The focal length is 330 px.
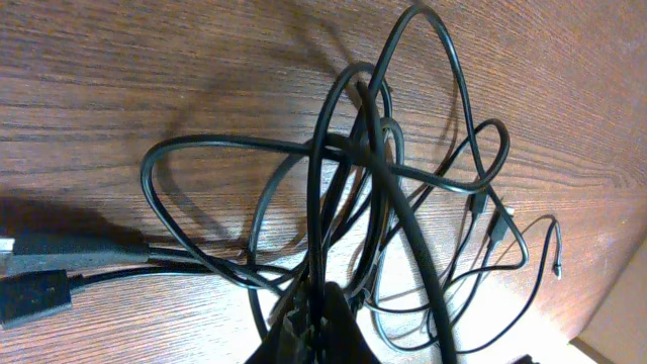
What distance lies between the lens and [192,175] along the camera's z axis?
0.121 m

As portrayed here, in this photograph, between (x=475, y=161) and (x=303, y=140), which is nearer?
(x=303, y=140)

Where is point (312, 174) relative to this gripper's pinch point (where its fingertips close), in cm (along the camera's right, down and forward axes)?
(-0.2, -3.6, 0.0)

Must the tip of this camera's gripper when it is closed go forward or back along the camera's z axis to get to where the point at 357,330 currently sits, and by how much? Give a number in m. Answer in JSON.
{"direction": "back", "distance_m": 0.029}

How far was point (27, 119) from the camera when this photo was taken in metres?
0.090

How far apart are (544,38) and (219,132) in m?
0.207

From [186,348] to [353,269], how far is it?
0.314 ft

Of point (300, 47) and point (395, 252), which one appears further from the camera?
point (395, 252)

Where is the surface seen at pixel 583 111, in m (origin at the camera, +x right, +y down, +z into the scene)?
(0.221, -0.060, 0.276)

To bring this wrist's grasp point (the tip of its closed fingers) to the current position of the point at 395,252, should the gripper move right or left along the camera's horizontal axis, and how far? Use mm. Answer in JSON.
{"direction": "right", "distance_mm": 47}

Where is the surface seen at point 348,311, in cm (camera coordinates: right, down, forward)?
(0.5, 2.9, 7.4)

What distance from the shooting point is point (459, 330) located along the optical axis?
330 millimetres

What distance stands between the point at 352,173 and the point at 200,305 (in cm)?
9.3

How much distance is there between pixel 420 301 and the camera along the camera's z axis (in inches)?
10.16

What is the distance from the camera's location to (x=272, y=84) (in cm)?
12.3

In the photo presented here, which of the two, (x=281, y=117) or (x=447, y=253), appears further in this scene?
(x=447, y=253)

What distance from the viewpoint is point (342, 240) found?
0.180m

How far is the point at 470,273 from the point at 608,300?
2.236 ft

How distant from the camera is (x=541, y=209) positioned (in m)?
0.314

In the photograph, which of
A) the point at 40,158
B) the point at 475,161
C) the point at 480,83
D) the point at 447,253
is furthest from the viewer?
the point at 447,253

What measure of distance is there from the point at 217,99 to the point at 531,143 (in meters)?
0.238

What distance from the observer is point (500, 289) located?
0.346 m

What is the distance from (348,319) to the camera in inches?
2.78

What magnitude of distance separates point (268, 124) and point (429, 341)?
0.265 metres

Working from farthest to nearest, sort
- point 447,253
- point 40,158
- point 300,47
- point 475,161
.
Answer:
point 447,253
point 475,161
point 300,47
point 40,158

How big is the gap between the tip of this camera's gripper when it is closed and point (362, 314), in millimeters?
141

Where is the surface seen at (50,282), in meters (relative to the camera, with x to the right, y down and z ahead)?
(-0.090, 0.033, 0.106)
